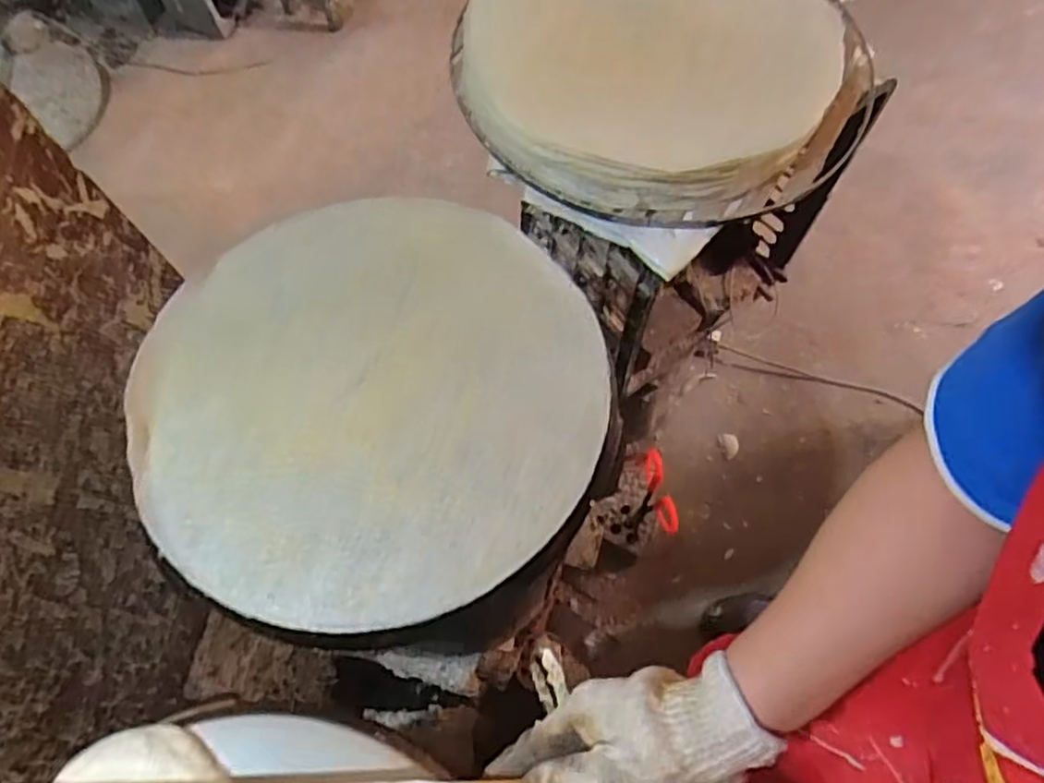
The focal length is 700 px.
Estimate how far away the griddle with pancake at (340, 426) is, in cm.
57.2
